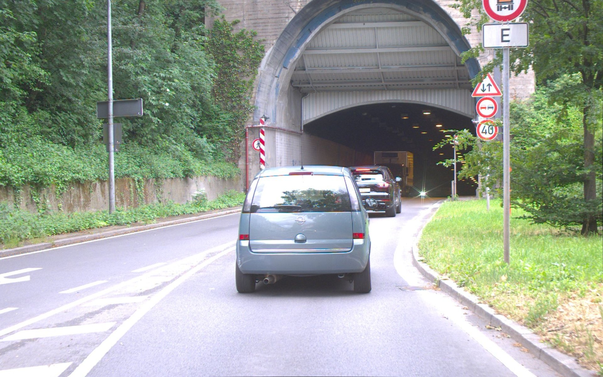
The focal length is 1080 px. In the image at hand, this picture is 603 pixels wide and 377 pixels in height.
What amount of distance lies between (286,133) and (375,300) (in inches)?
1646

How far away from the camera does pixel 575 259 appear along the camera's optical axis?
14.3m

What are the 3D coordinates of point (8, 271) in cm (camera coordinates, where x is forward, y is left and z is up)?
(1701, 461, -136)

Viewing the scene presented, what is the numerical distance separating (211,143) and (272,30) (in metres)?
6.99

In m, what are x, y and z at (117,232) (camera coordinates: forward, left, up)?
(26.07, 4.40, -1.15)

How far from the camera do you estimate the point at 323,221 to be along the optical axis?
12.4m

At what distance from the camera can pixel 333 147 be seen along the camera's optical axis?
68326 millimetres

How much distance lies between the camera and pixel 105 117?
35.1 m

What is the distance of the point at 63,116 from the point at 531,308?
2357cm

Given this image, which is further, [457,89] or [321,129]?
[321,129]

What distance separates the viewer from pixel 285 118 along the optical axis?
54.3 m

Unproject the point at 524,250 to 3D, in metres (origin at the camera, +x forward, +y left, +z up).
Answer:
(16.67, -3.48, -1.02)

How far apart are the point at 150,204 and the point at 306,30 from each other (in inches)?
811

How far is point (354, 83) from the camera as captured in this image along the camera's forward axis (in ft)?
190

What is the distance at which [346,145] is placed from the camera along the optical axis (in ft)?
242

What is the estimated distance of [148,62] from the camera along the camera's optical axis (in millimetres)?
35870

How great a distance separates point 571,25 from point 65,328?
10797 mm

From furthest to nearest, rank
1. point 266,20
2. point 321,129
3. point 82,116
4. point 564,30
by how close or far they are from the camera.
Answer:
1. point 321,129
2. point 266,20
3. point 82,116
4. point 564,30

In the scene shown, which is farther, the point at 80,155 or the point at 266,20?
the point at 266,20

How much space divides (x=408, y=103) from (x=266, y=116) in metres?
13.2

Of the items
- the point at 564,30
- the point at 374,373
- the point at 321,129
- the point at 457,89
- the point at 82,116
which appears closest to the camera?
the point at 374,373

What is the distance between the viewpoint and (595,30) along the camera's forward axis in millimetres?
19710
